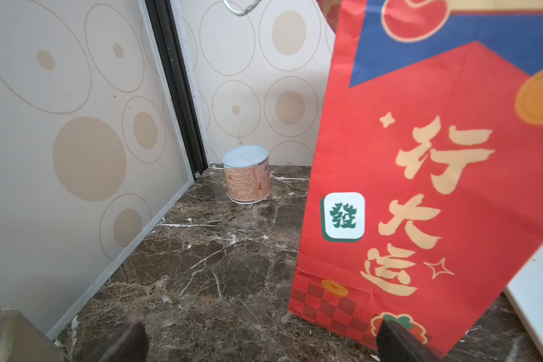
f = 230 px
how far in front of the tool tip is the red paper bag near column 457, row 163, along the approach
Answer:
approximately 45 millimeters
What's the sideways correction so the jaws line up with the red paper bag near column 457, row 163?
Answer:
right 94 millimeters
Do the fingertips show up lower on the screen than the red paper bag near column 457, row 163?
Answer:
yes
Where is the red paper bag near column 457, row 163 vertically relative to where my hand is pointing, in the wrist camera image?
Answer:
up 53 millimeters
